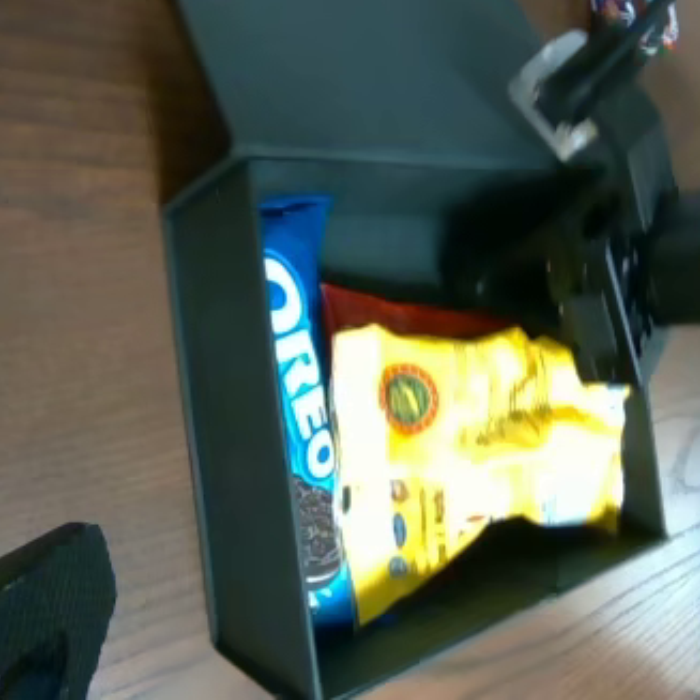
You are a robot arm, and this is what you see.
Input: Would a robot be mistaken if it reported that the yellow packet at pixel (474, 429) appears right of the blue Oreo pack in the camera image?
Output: No.
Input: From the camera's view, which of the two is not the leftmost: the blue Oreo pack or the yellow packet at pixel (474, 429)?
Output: The yellow packet.
